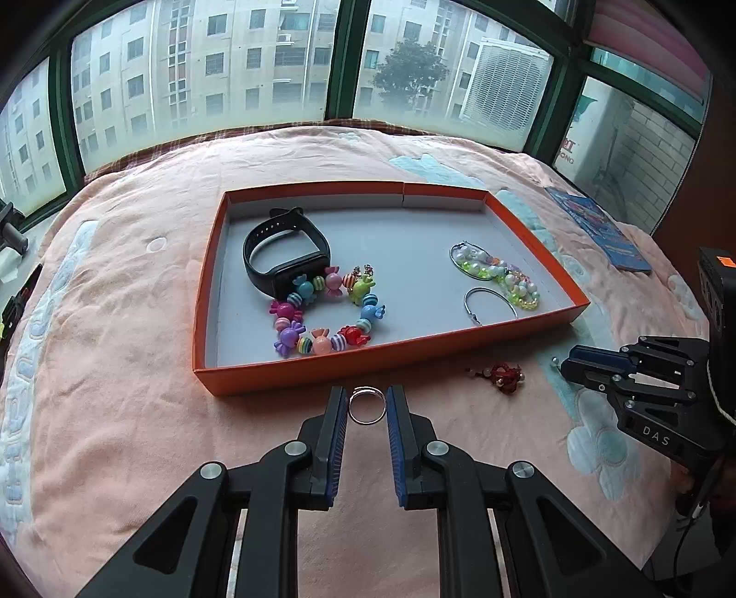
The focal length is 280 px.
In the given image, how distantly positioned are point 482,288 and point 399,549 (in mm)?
199

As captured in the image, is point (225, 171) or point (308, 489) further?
point (225, 171)

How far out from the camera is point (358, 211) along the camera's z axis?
10.66 inches

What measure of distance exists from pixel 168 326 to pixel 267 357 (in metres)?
0.079

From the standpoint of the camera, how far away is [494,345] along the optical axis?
18.7cm

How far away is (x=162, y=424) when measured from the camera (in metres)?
0.120

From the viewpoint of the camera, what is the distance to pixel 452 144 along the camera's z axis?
1.709 feet

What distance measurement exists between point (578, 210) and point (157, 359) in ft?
2.177

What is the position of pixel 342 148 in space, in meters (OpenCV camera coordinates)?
(-0.044, -0.280, 0.399)

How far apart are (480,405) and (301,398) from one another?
0.105 metres

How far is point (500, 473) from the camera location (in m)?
0.068

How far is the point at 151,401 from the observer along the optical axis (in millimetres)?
126

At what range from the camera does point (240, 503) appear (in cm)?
6.2

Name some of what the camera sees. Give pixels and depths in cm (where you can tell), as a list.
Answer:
- silver hoop [489,303]
- blue booklet [598,228]: 38.8 cm
- silver ring [367,405]
- candy-bead bracelet [326,318]
- pearl [501,375]: 16.1 cm
- orange tray [322,368]: 13.9 cm

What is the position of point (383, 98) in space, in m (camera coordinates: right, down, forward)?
(0.032, -0.474, 0.469)

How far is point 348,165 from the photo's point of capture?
0.358 metres

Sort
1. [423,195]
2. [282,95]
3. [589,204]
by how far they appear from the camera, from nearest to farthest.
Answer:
[423,195] < [282,95] < [589,204]
